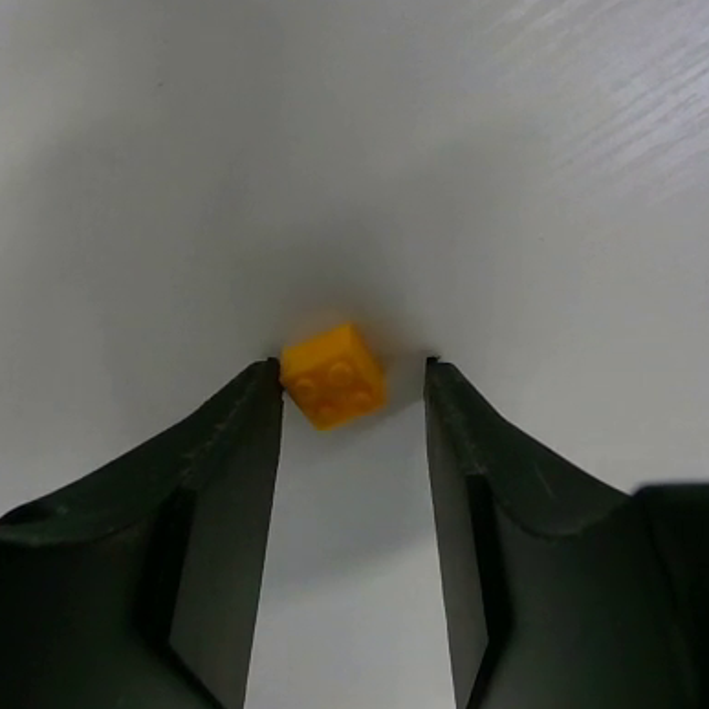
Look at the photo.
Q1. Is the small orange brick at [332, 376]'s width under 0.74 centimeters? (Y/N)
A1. N.

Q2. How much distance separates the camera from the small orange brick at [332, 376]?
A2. About 13.9 centimeters.

